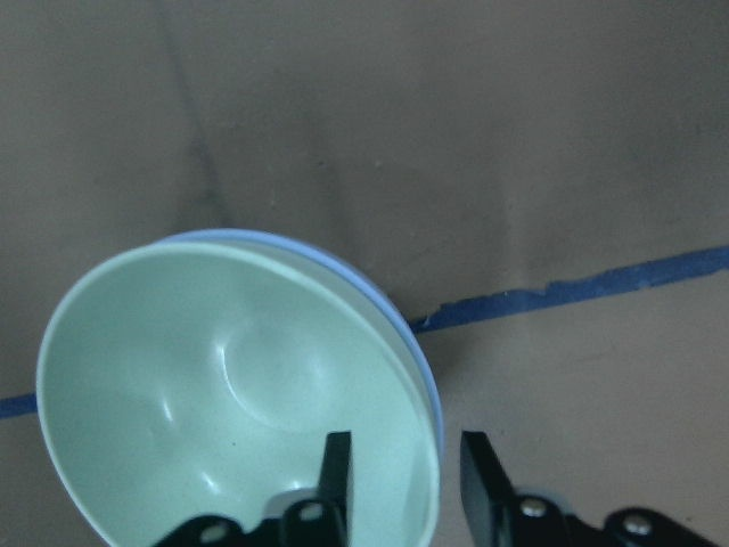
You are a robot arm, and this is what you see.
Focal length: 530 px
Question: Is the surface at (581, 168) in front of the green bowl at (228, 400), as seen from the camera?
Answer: yes

